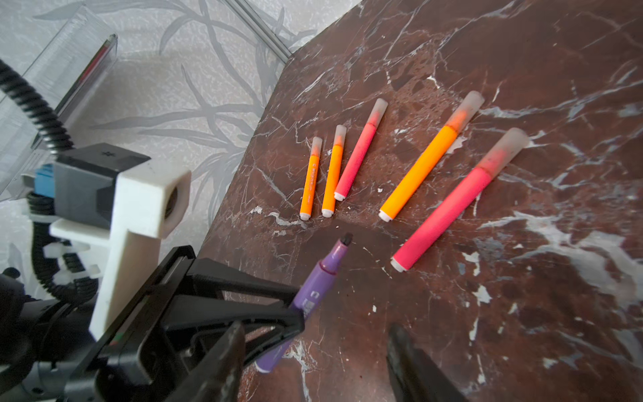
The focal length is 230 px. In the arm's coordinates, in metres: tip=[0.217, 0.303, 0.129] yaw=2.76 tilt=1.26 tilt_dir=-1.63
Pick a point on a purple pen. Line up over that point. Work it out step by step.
Purple pen: at (320, 281)
Going straight down, the gripper lands at: (427, 354)
Offset right in the image: about -0.019 m
Offset up in the image: about 0.032 m
Image right, in the arm's axes = (cos(yaw), sin(yaw)) = (cos(2.76), sin(2.76)) = (-0.928, 0.372)
Image up, in the arm's axes = (-sin(yaw), cos(yaw)) = (-0.372, -0.928)
Move = offset right * image right + offset up * image up = -0.019 * (-0.928, 0.372) + 0.032 * (-0.372, -0.928) = (0.006, -0.037) m
New position = tip + move = (0.217, 0.303) + (0.006, -0.037) = (0.223, 0.266) m
Length of the move = sqrt(0.006^2 + (-0.037)^2) = 0.037 m
Lined up before the move (within 0.02 m)? 0.037 >= 0.02, so no
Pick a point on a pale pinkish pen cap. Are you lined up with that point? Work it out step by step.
Pale pinkish pen cap: at (315, 148)
Going straight down, the gripper lands at: (427, 354)
Offset right in the image: about -0.085 m
Offset up in the image: about 0.265 m
Image right, in the arm's axes = (cos(yaw), sin(yaw)) = (cos(2.76), sin(2.76)) = (-0.928, 0.372)
Image up, in the arm's axes = (-sin(yaw), cos(yaw)) = (-0.372, -0.928)
Move = offset right * image right + offset up * image up = -0.085 * (-0.928, 0.372) + 0.265 * (-0.372, -0.928) = (-0.020, -0.278) m
New position = tip + move = (0.217, 0.303) + (-0.020, -0.278) = (0.197, 0.025) m
Length of the move = sqrt((-0.020)^2 + (-0.278)^2) = 0.279 m
Lined up (within 0.02 m)? 0.279 >= 0.02, so no
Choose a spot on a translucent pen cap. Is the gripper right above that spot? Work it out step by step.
Translucent pen cap: at (514, 140)
Going straight down, the gripper lands at: (427, 354)
Offset right in the image: about 0.107 m
Offset up in the image: about 0.116 m
Image right, in the arm's axes = (cos(yaw), sin(yaw)) = (cos(2.76), sin(2.76)) = (-0.928, 0.372)
Image up, in the arm's axes = (-sin(yaw), cos(yaw)) = (-0.372, -0.928)
Move = offset right * image right + offset up * image up = 0.107 * (-0.928, 0.372) + 0.116 * (-0.372, -0.928) = (-0.142, -0.068) m
New position = tip + move = (0.217, 0.303) + (-0.142, -0.068) = (0.075, 0.235) m
Length of the move = sqrt((-0.142)^2 + (-0.068)^2) = 0.157 m
Lined up (within 0.02 m)? 0.157 >= 0.02, so no
